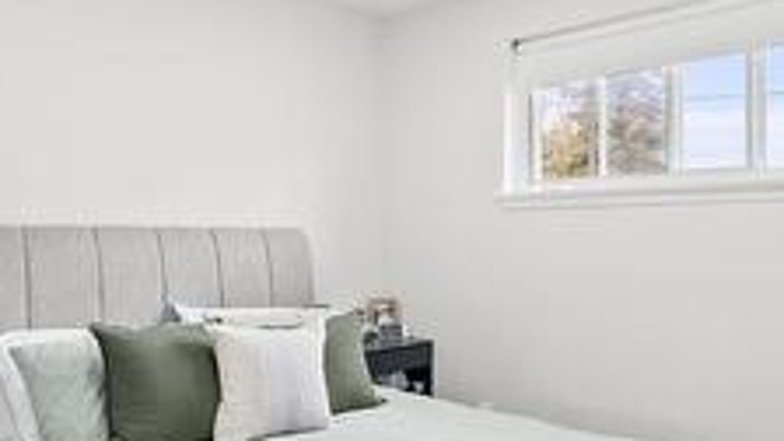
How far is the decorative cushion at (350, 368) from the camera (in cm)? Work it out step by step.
Edge pixels: (340, 312), (358, 410)
Physical span: about 37.8 cm
Span in pixels = sqrt((358 - 340)^2 + (410 - 312)^2) = 100 px
Focal length: about 750 px
Distance from the camera = focal length * physical span / span in pixels = 750 * 37.8 / 100 = 283.5 cm
